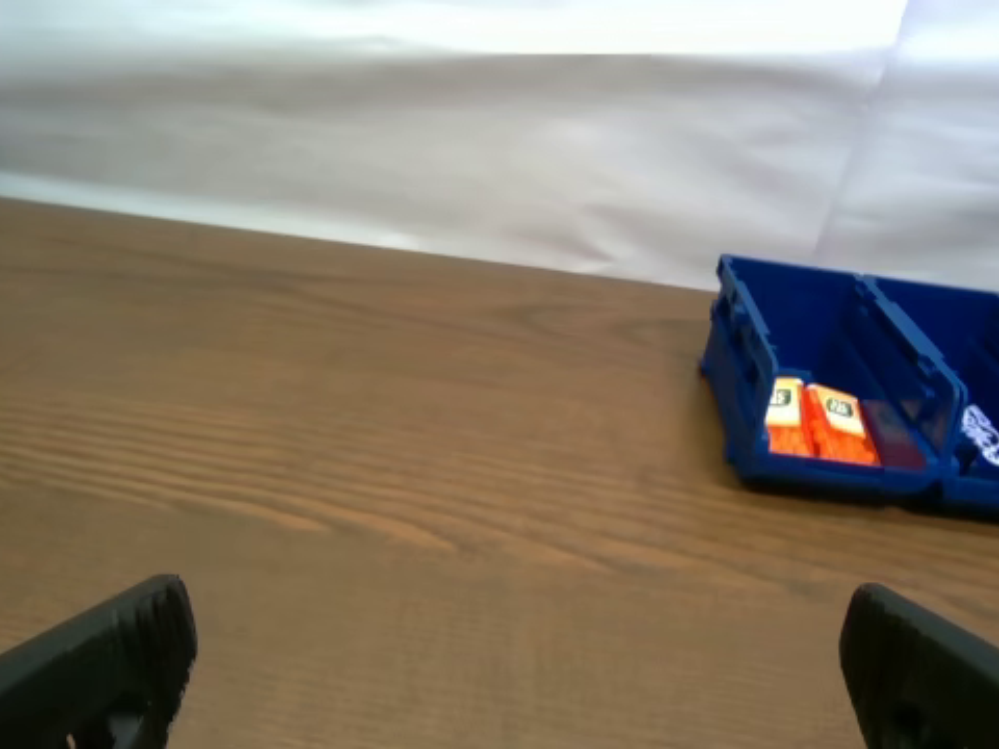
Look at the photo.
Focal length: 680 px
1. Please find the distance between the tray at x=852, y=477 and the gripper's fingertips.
13.0 inches
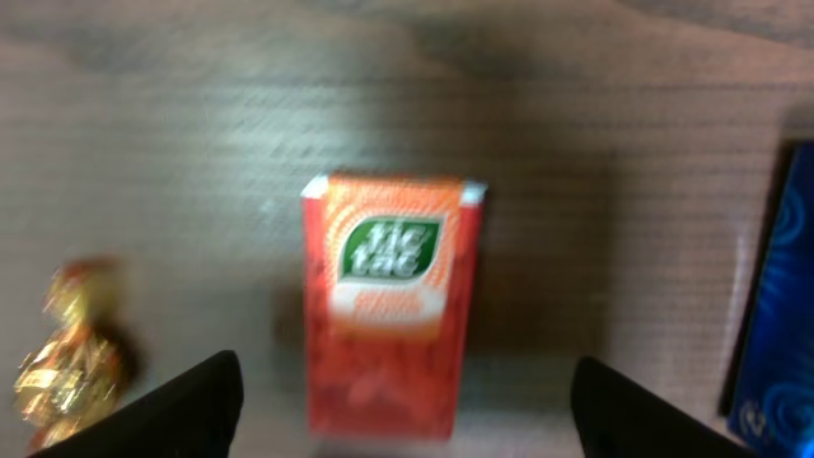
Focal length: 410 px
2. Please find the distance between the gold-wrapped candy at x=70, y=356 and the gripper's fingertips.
3.2 inches
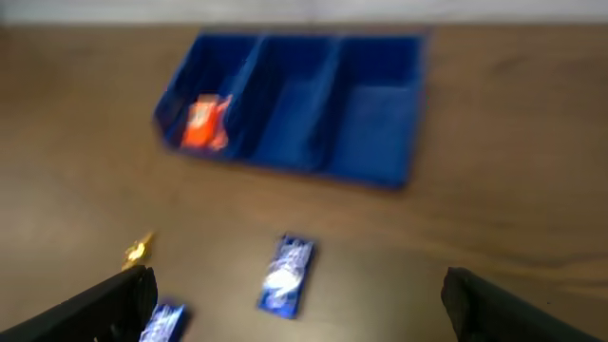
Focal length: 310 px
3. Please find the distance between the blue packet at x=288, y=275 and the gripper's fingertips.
8.6 inches
